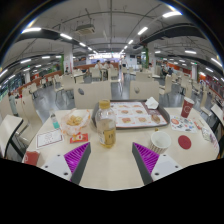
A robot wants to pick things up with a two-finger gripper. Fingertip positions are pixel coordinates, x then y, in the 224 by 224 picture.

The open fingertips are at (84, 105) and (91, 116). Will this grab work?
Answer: No

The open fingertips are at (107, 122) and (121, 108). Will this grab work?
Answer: No

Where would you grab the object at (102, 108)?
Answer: [[94, 113], [116, 112]]

